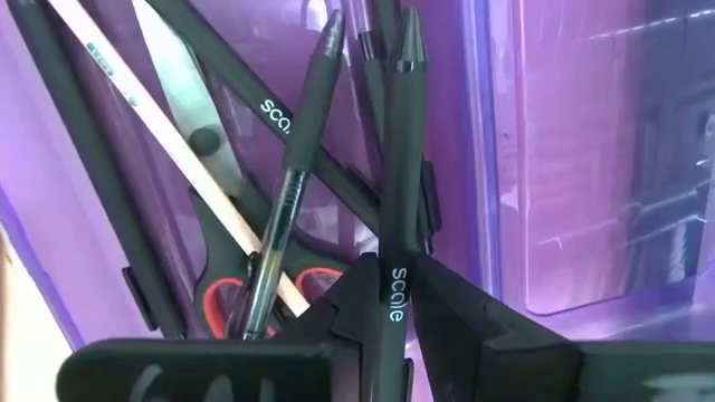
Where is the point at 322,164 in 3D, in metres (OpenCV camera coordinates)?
(-0.014, -0.014, 0.134)

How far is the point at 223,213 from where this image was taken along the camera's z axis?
12.3 cm

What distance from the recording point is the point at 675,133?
161 mm

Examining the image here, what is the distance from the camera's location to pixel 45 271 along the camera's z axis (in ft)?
0.459

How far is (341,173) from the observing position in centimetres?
13.6

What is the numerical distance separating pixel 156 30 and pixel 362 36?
6.8 cm

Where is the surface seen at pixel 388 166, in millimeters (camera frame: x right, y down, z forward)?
(7, -9, 94)

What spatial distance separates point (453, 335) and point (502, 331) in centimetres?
1.2

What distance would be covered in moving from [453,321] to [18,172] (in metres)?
0.155

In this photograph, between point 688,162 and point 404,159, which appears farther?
point 688,162

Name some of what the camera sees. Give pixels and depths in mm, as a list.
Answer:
- black pen (397, 168): 92 mm

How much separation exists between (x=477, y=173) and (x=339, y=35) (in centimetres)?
7.1

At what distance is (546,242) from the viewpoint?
0.545ft

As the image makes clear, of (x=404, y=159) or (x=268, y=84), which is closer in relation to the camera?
(x=404, y=159)

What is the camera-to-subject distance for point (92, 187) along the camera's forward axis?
0.439 ft

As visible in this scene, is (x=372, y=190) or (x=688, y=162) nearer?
(x=372, y=190)

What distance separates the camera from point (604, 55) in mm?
146

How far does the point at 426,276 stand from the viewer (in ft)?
0.288
